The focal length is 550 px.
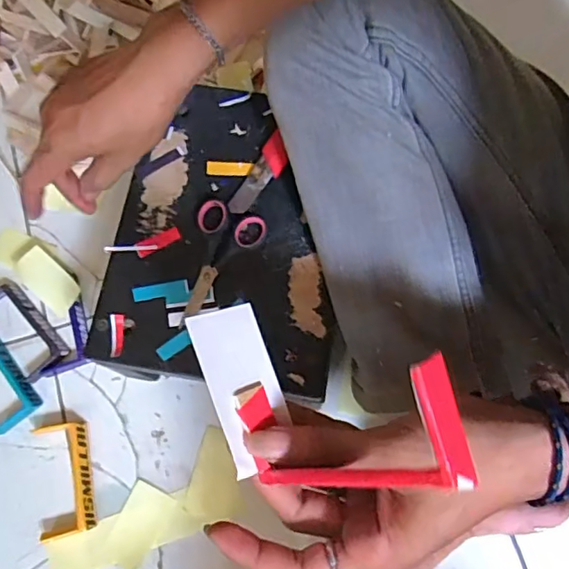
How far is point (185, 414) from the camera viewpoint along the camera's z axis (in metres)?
0.577

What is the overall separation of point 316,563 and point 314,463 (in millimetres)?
45

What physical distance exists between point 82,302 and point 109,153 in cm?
27.0

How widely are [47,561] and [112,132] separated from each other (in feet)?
1.406

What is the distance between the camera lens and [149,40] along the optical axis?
1.161 ft

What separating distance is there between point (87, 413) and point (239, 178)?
294 mm

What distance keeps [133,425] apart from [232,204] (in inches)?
10.19

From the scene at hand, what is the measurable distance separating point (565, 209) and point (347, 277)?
0.649 feet

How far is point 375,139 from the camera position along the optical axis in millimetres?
421

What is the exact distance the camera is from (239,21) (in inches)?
14.23

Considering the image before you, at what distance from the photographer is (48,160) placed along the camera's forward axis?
375mm

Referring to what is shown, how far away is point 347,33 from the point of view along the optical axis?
1.312 feet

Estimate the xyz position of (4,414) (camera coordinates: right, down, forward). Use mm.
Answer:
(-295, 137, 579)

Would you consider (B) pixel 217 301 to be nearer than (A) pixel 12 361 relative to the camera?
Yes

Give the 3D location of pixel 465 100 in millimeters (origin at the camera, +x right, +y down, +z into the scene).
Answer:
(144, -146, 436)

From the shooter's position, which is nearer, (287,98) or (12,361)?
(287,98)

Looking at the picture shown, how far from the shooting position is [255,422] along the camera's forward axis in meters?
0.274

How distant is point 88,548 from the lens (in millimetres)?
537

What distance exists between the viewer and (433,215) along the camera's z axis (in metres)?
0.426

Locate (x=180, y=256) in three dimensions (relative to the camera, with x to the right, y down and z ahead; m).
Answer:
(-0.092, -0.025, 0.482)

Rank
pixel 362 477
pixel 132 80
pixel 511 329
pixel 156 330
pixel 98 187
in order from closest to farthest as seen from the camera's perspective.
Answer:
pixel 362 477 → pixel 132 80 → pixel 98 187 → pixel 156 330 → pixel 511 329

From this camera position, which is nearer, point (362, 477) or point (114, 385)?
point (362, 477)

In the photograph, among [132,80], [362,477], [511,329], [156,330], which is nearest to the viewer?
[362,477]
